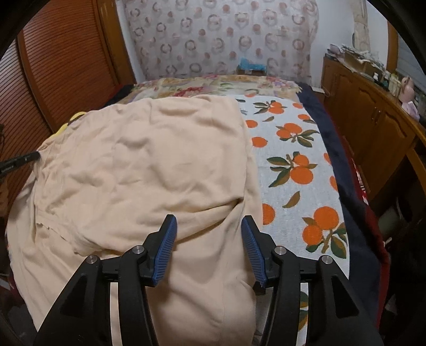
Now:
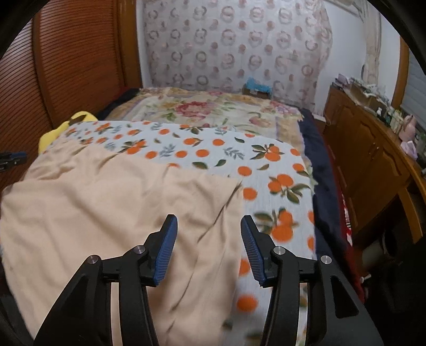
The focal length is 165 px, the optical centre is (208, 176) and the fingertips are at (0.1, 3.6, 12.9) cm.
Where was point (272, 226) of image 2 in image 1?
[289, 168]
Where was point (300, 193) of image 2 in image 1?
[311, 138]
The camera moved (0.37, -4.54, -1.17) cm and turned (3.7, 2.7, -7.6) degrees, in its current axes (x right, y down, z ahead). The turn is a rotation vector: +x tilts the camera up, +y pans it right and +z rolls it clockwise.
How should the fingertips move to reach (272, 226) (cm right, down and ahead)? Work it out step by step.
Match in image 1: (289, 168)
Lens distortion: too large to triangulate
Estimated depth ≈ 18.0 cm
Right of the camera ≈ 7.7 cm
Down from the camera ≈ 5.9 cm
Offset = (right, down, depth) − fingertips = (7.7, 5.9, 18.0) − (0.1, 3.6, 12.9) = (7.6, 2.3, 5.1) cm
Between the fingers? no
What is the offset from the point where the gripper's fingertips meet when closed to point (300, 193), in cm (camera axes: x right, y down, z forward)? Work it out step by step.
Match in image 1: (311, 138)
Lens distortion: too large to triangulate
Estimated depth ≈ 20.8 cm
Right of the camera ≈ 13.1 cm
Down from the camera ≈ 2.4 cm
Offset = (right, down, depth) − fingertips = (13.1, 2.4, 20.8) − (0.1, 3.6, 12.9) = (13.0, -1.2, 7.9) cm
Between the fingers? no
